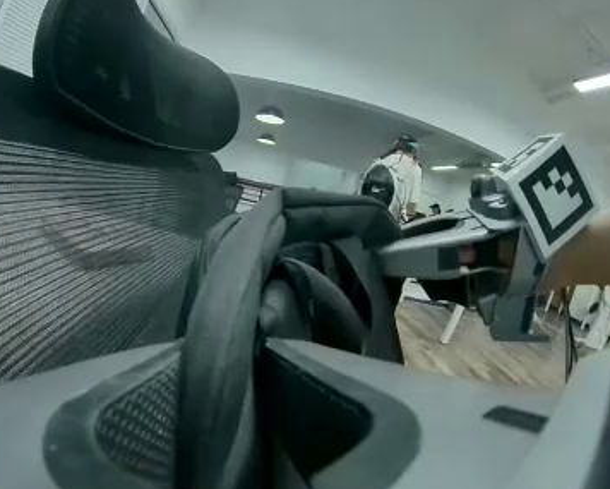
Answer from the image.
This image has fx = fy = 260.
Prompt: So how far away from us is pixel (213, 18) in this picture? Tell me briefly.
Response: About 2.18 m from the camera.

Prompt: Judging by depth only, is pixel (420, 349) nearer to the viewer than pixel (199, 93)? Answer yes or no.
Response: No

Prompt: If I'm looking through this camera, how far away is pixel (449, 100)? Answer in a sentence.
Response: Pixel (449, 100) sits about 2.91 m away.

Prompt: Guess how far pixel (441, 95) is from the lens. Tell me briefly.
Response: Depth: 2.88 m.

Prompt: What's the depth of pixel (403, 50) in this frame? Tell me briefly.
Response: Roughly 2.66 m from the viewpoint.

